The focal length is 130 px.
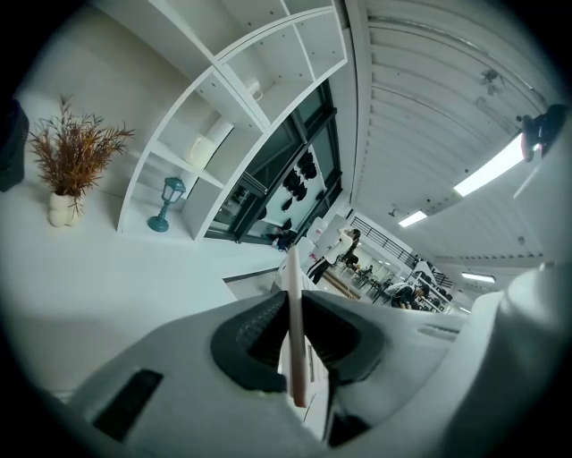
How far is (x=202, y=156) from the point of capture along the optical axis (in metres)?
0.348

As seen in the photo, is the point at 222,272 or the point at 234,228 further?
the point at 234,228

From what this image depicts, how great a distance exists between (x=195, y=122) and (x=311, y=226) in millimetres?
2432

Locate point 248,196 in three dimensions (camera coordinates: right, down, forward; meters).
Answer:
(-0.519, -0.397, 1.643)

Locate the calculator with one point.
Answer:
(292, 340)

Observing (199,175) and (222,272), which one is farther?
(222,272)

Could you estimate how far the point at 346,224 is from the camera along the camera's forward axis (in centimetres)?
365.0

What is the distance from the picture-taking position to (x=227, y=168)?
450 mm

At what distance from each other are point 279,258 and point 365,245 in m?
3.834

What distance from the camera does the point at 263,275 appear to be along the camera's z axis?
2133 mm

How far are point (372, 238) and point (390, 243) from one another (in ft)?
2.392

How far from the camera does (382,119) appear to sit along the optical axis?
4.577 feet

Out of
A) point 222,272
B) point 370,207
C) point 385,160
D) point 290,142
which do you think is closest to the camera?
point 222,272

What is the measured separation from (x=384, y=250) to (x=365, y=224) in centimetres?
124.4

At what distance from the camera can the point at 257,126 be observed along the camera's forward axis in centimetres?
39.3

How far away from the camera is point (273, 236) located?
8.720 feet

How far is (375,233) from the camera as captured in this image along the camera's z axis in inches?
181.06

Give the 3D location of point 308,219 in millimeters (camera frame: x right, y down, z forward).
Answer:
(465, -194, 3255)
